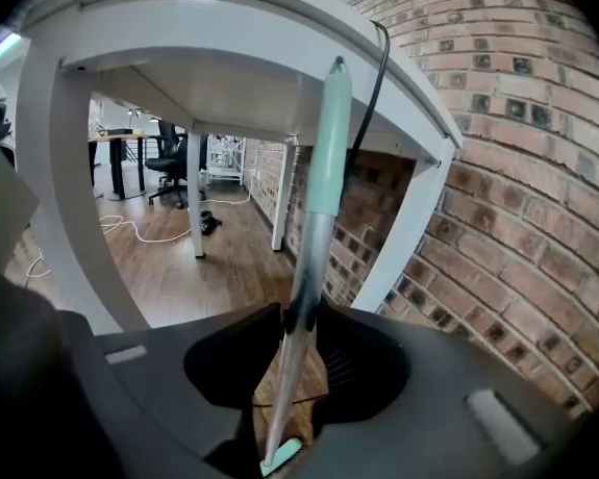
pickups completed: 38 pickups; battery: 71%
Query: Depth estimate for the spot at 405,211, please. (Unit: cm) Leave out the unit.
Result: 27.8
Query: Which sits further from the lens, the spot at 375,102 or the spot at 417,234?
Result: spot at 417,234
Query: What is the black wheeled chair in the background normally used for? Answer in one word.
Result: Sitting
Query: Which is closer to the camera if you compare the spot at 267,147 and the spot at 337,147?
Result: spot at 337,147
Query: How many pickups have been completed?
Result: 38 pickups have been completed.
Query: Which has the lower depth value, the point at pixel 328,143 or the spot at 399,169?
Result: point at pixel 328,143
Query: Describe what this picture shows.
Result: A dark gripper holds a metal rod with mint-green ends near a white table and a brick wall, with an office chair and cables on the wooden floor behind.
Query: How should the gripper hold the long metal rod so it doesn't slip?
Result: Firmly, around the metal shaft.
